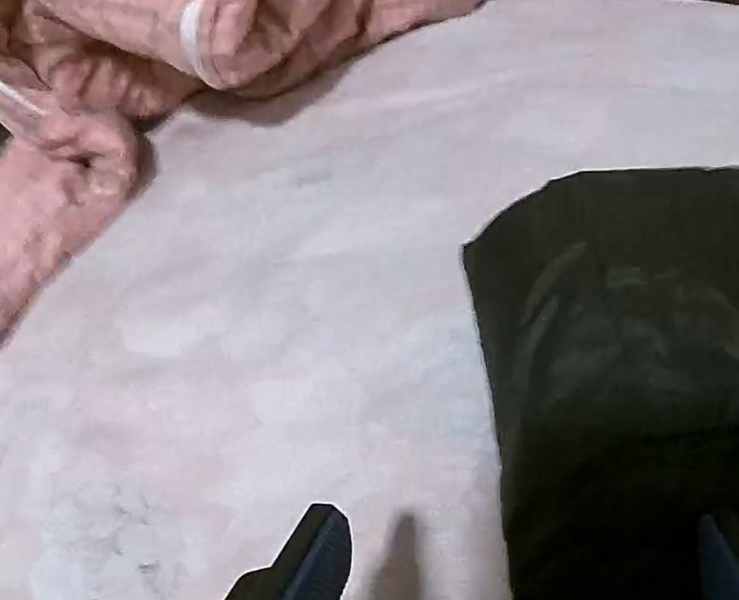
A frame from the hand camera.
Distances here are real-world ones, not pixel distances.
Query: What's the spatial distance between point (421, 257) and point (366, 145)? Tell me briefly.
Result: Roughly 119 millimetres in a straight line.
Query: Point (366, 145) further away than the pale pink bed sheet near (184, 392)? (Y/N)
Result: Y
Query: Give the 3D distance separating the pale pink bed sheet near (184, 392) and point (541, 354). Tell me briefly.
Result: Just about 152 millimetres.
